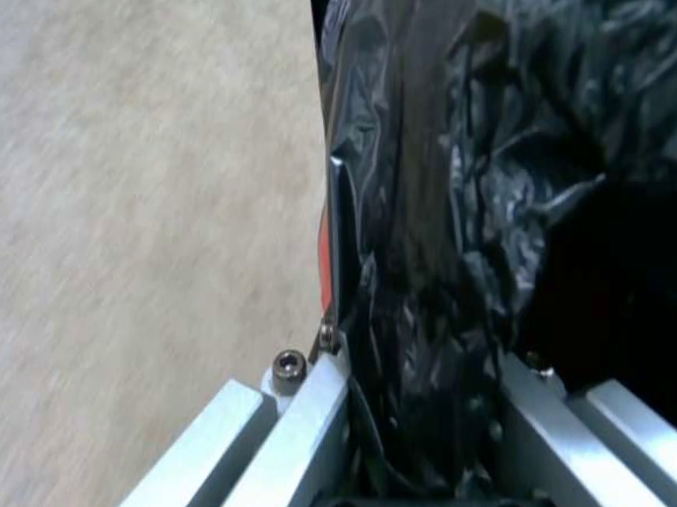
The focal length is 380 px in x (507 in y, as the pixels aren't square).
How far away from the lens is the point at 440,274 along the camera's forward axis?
95mm

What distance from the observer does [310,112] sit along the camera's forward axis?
535mm

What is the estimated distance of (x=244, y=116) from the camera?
49.7 cm

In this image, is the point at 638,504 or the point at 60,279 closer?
the point at 638,504

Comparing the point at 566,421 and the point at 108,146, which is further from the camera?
the point at 108,146

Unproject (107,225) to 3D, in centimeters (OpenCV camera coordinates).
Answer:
(-24.6, -2.3, 40.6)

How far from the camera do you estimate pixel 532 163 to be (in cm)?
8.8

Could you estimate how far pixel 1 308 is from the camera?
0.36 meters

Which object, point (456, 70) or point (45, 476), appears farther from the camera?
point (45, 476)

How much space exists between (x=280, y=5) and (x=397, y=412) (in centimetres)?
57.3

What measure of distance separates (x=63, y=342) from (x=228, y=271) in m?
0.16

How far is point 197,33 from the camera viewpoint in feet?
1.67

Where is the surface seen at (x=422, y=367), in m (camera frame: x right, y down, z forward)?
(0.023, 0.023, 0.101)

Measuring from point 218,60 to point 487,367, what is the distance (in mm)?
505

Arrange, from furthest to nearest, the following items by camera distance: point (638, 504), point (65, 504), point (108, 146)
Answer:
point (108, 146), point (65, 504), point (638, 504)

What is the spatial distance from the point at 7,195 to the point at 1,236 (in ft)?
0.11

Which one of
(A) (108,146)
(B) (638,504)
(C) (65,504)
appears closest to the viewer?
(B) (638,504)

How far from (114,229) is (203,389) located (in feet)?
0.53

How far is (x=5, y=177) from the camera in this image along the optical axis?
0.39 m

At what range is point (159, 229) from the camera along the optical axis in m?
0.42

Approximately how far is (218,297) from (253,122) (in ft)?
0.60

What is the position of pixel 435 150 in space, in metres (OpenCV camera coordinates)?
(0.024, -0.019, 0.091)

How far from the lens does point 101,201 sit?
0.41 metres
